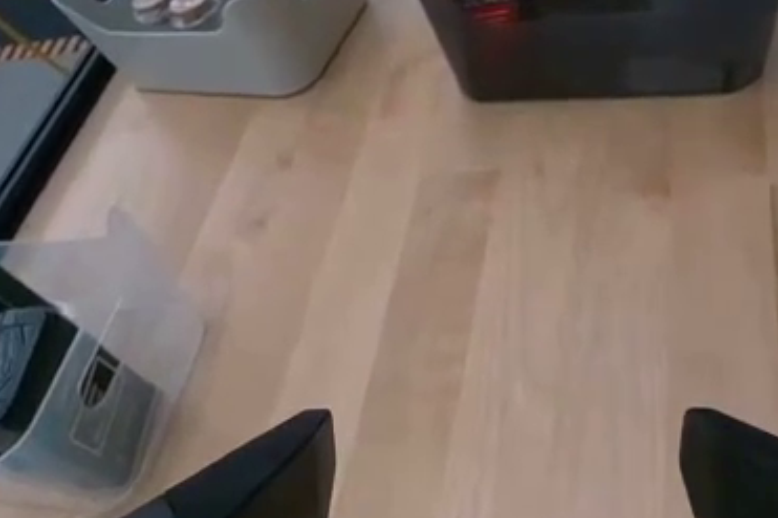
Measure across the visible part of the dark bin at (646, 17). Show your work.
Real span ≈ 18.0 cm
Edges: (430, 23), (774, 23)
Span in the image = 774 − 430 = 344 px
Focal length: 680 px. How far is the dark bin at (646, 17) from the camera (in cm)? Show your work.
Distance = focal length × real span / span in the image = 680 × 18.0 / 344 = 35.6 cm
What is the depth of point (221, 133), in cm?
47.9
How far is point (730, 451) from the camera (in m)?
0.089
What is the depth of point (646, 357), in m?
0.305
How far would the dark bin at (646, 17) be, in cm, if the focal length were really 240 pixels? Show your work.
Distance = focal length × real span / span in the image = 240 × 18.0 / 344 = 12.6 cm
